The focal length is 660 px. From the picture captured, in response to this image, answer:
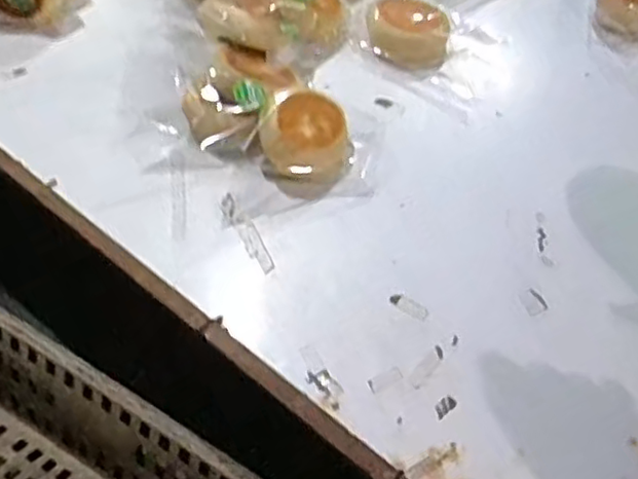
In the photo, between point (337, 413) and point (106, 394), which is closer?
point (337, 413)

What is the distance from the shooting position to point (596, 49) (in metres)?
0.783

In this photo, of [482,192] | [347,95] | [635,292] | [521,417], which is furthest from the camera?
[347,95]

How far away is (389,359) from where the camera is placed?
584mm

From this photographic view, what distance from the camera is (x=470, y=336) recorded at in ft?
1.927

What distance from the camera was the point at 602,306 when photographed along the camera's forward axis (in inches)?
23.49

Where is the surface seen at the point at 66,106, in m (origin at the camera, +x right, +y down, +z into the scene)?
(-0.270, -0.145, 0.771)

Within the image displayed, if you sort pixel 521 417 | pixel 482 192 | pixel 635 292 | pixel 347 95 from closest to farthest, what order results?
1. pixel 521 417
2. pixel 635 292
3. pixel 482 192
4. pixel 347 95

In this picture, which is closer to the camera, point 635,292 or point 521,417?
point 521,417

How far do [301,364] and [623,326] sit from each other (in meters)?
0.296

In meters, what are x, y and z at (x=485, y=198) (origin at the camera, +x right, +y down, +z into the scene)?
(0.174, -0.042, 0.675)

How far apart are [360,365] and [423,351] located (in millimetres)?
58

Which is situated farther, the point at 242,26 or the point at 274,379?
the point at 242,26

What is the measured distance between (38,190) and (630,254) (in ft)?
1.936

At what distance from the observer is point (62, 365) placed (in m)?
0.726

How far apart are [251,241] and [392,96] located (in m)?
0.239

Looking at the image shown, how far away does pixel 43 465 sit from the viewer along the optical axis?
0.777 metres

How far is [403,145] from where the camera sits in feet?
2.324

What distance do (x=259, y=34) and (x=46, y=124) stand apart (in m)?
0.247

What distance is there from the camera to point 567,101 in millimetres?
745

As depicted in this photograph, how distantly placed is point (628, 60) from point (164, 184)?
1.826 feet

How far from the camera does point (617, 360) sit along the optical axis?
22.21 inches

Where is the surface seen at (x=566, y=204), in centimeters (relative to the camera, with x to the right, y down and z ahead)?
(25.9, -3.7, 66.4)
